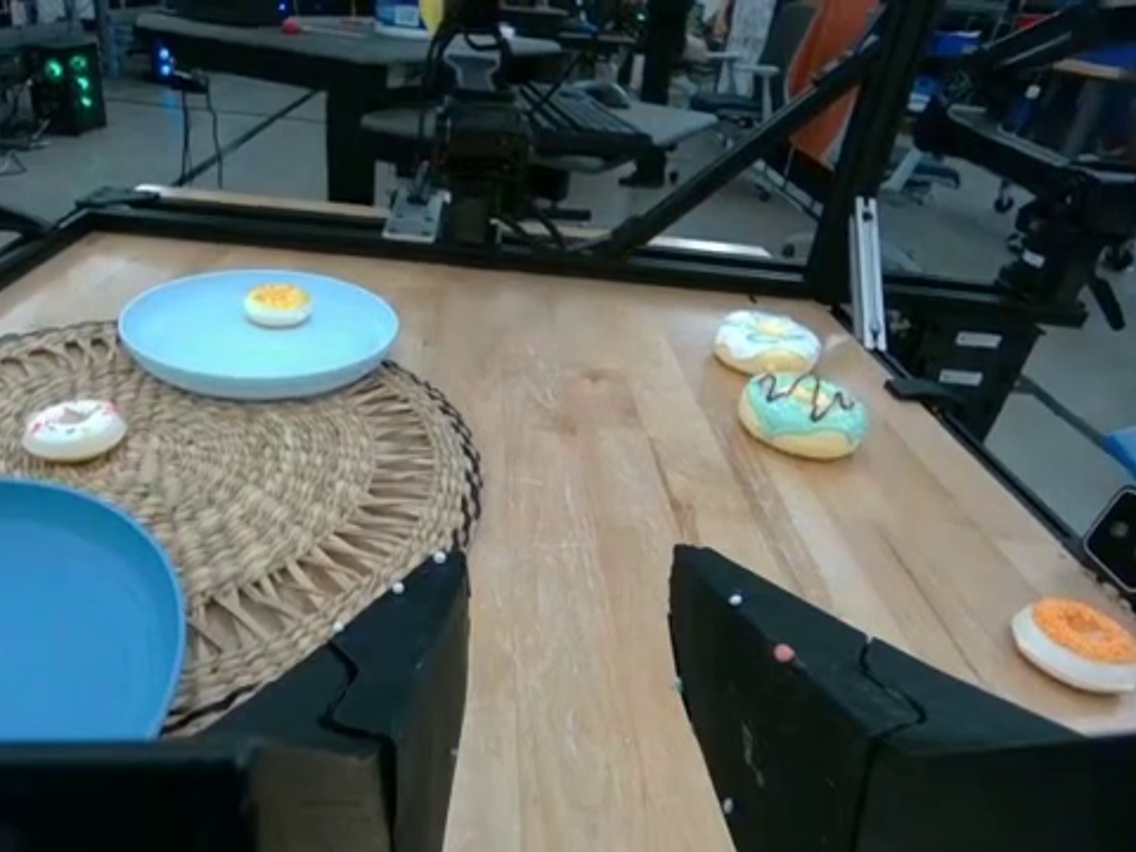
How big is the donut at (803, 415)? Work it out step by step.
True size ≈ 7.8 cm
Edges: (746, 387), (858, 443)
Size in the image = √((858 - 746)² + (443 - 387)²) = 125 px
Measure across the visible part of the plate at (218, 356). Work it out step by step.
True size ≈ 17.8 cm
Edges: (121, 334), (396, 334)
Size in the image = 396 - 121 = 275 px
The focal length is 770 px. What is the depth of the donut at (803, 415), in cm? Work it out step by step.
Distance = focal length · true size / size in the image = 770 · 7.8 / 125 = 48.0 cm
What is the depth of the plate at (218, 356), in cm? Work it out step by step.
Distance = focal length · true size / size in the image = 770 · 17.8 / 275 = 49.8 cm
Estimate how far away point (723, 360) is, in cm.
59.8
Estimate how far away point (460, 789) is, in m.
0.270
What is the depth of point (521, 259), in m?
0.743
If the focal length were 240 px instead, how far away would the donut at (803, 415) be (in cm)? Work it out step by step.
Distance = focal length · true size / size in the image = 240 · 7.8 / 125 = 15.0 cm
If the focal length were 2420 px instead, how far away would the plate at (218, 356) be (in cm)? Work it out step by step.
Distance = focal length · true size / size in the image = 2420 · 17.8 / 275 = 156.6 cm
